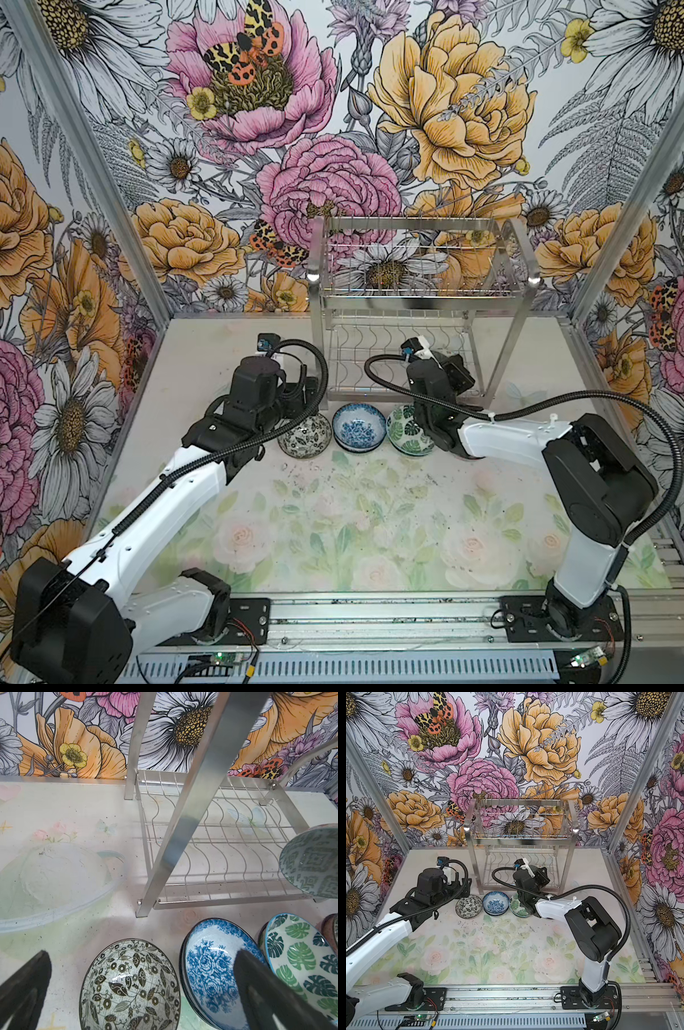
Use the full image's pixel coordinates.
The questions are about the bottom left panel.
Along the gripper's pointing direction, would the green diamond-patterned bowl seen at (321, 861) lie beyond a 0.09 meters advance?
Yes.
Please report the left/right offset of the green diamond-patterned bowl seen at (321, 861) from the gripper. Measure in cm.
Right 29.4 centimeters.
